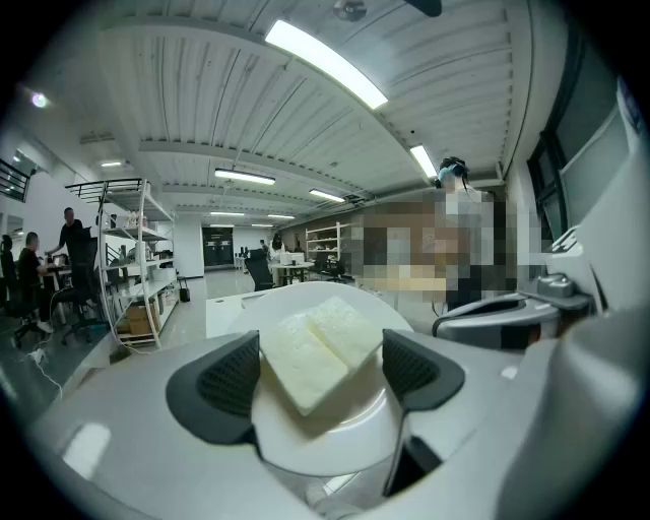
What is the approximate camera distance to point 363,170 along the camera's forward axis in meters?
2.959

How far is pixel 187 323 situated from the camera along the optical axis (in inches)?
67.86

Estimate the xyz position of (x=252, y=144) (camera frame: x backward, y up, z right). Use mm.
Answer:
(-1971, 1794, -1119)

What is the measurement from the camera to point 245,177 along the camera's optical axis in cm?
235.6

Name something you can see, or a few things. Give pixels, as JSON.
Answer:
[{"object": "food", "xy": [320, 351]}, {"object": "plate", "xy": [335, 451]}]

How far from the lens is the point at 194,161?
6.742 ft

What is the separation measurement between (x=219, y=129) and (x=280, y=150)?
1.025 m

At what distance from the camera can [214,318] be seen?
0.632 meters

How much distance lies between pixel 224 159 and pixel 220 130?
0.499 m

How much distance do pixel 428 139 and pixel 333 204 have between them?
3445mm

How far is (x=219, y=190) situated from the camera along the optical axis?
331.8cm

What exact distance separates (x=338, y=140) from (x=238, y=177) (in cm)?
180.1

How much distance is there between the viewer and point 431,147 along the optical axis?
6.224 ft

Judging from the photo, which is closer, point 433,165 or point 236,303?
point 236,303

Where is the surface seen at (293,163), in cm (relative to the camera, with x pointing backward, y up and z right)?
(-264.5, 183.0, -58.0)

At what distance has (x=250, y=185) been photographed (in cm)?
348.5

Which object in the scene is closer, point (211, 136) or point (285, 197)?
point (211, 136)

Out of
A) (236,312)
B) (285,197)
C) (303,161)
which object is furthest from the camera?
(285,197)
